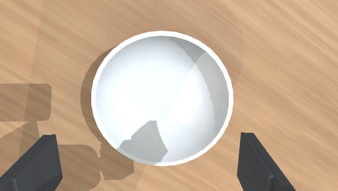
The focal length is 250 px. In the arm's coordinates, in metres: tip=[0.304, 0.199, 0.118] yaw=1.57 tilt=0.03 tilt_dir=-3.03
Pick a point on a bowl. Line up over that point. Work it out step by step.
Bowl: at (162, 98)
Spot straight below the gripper: (156, 102)
Gap right in the picture ≈ 0.005 m
Gap up in the picture ≈ 0.004 m
Picture right, in the arm's axes = (cos(yaw), sin(yaw)) = (cos(1.57), sin(1.57)) = (0.001, 1.000)
Picture up, in the arm's axes = (-sin(yaw), cos(yaw)) = (-1.000, 0.001)
Move = gap right × picture right + gap up × picture up = 0.005 × (0.001, 1.000) + 0.004 × (-1.000, 0.001) = (-0.004, 0.005) m
Target = tip + move = (0.304, 0.199) + (-0.004, 0.005) = (0.300, 0.204) m
Length of the move = √((-0.004)² + 0.005²) = 0.006 m
Lined up to begin with (within 0.02 m)? 0.006 < 0.02, so yes
